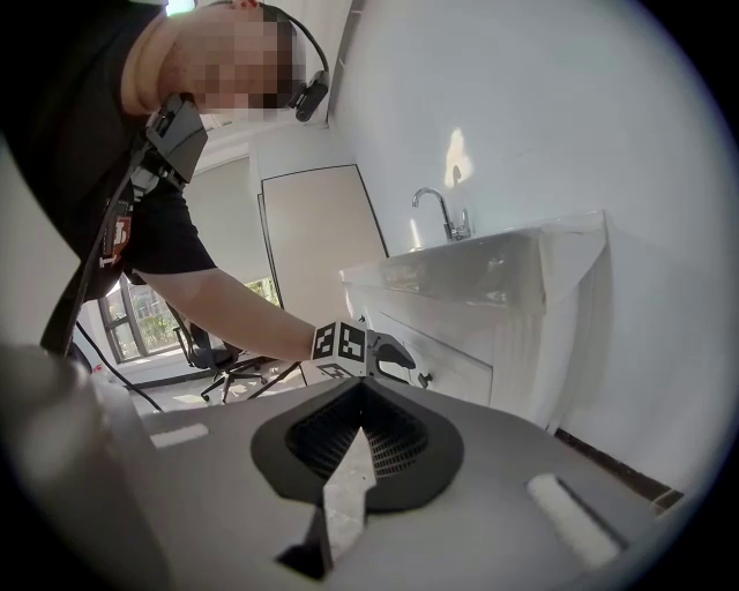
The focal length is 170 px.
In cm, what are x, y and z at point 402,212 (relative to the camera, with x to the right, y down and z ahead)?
(23.8, -51.2, 107.2)

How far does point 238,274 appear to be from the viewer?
5.961 ft

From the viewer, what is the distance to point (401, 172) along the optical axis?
92.8 centimetres

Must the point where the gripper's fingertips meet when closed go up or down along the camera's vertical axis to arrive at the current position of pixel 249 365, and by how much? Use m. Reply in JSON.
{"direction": "down", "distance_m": 0.747}

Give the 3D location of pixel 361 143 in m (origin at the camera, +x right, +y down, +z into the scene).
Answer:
(-0.035, -1.279, 1.247)

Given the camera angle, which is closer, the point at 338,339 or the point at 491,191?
the point at 338,339

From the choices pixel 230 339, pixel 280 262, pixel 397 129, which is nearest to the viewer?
pixel 230 339

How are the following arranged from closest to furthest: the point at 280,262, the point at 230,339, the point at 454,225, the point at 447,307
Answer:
the point at 447,307 → the point at 230,339 → the point at 454,225 → the point at 280,262

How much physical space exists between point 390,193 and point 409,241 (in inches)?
14.92

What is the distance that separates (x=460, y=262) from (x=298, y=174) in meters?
1.770

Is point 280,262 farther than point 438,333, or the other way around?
point 280,262

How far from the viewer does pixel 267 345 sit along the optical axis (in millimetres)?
266

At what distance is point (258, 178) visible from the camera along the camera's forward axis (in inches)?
62.78

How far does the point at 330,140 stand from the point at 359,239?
5.087 ft

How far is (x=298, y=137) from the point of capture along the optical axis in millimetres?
1659

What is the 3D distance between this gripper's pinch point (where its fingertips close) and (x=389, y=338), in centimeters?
23.9

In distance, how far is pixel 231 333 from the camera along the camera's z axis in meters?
0.242

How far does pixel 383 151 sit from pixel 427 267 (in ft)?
4.098

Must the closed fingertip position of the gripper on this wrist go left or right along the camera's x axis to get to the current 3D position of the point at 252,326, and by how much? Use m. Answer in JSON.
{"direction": "left", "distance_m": 0.179}

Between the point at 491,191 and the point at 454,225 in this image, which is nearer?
the point at 491,191

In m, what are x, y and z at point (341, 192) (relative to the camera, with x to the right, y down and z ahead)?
(-0.223, -0.891, 1.438)

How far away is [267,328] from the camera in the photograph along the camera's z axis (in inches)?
10.45

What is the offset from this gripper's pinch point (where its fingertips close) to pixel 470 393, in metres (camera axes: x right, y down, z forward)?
(0.155, 0.092, 0.099)

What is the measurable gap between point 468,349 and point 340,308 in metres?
1.192

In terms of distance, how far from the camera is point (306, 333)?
0.992 feet

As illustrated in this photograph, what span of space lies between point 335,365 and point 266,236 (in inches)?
55.24

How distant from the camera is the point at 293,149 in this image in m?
1.661
